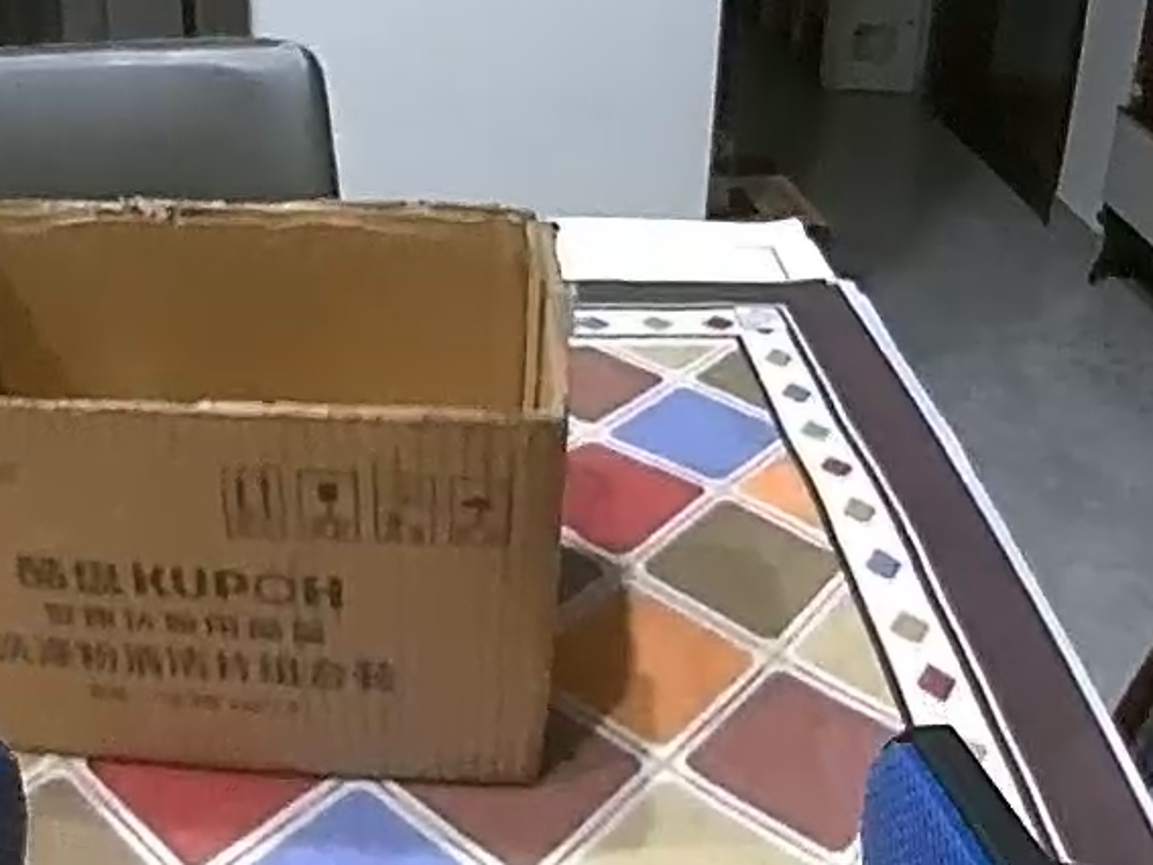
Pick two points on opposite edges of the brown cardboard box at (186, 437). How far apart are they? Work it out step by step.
True span ≈ 20.5 cm
Opposite edges: (174, 759), (195, 206)
Span in pixels = √((195 - 174)² + (759 - 206)²) = 553 px
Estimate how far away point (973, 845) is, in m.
0.092
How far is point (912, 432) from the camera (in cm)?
60.8
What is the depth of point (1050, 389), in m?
2.093
